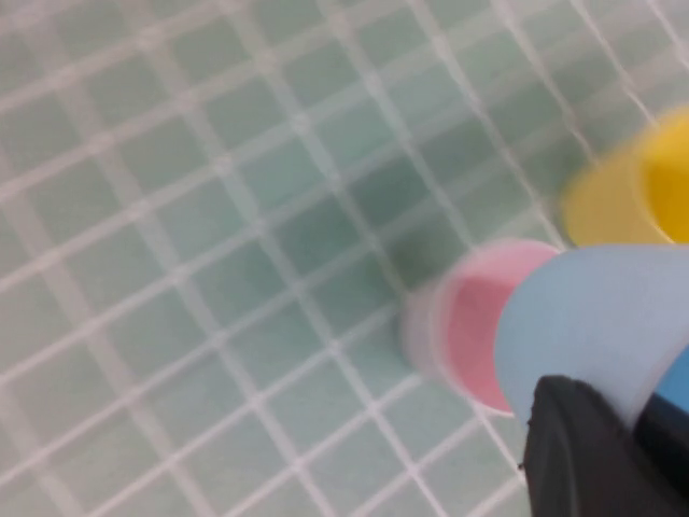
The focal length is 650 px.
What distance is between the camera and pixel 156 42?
1.031 ft

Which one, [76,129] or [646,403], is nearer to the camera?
[646,403]

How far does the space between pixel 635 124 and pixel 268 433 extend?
0.24 meters

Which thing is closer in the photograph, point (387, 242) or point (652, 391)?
point (652, 391)

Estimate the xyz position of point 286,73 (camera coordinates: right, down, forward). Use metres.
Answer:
(-0.029, -0.093, 0.319)

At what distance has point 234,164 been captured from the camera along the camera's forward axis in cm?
30.9

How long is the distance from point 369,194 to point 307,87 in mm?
61

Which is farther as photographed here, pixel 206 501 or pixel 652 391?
pixel 206 501

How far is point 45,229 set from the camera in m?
0.29

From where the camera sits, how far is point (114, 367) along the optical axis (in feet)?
0.95

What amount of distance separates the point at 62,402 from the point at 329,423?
0.381 feet

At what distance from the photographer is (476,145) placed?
32.4 centimetres

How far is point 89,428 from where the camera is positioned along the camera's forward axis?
28.5 centimetres

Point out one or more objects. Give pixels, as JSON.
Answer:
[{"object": "pink cup", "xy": [464, 327]}, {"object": "yellow cup", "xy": [635, 189]}, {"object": "blue cup", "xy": [604, 323]}]

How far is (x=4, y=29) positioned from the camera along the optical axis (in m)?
0.31

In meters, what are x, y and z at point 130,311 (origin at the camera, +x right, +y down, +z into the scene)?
(-0.096, 0.021, 0.294)

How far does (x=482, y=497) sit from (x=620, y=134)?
0.19m

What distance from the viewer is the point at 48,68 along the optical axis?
1.003 ft
